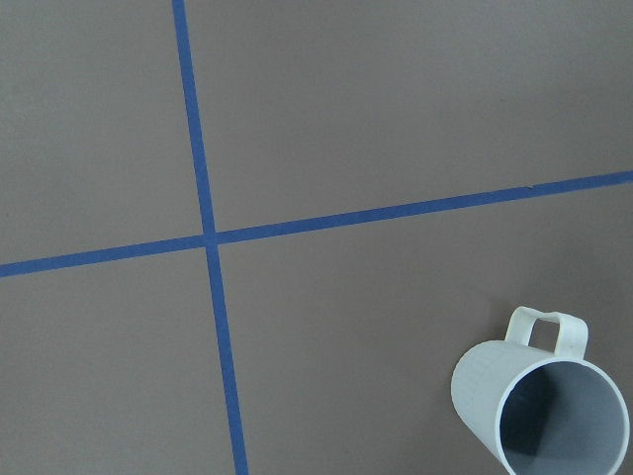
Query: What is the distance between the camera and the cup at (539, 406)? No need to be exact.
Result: About 35 cm
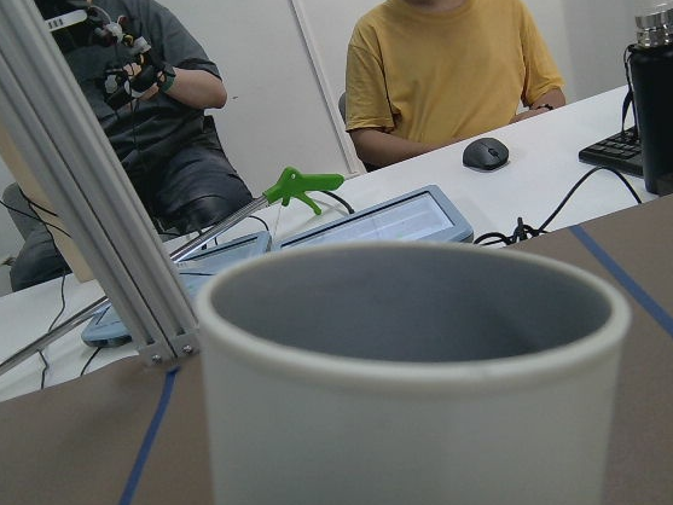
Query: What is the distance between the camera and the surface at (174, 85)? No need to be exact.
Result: About 148 cm
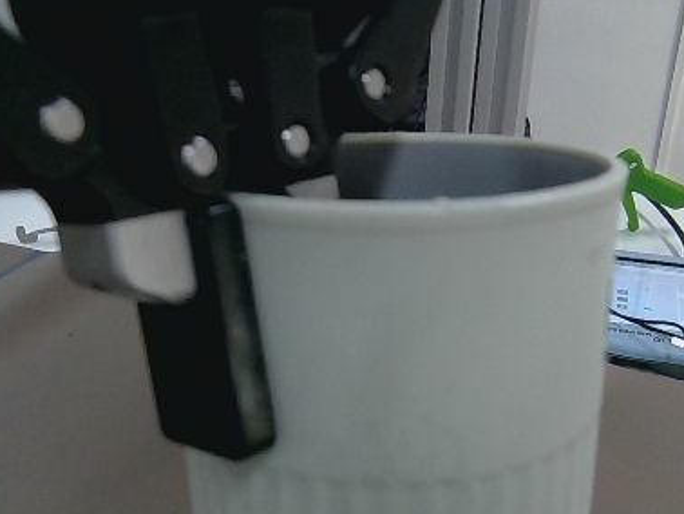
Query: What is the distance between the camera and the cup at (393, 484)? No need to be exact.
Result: About 14 cm
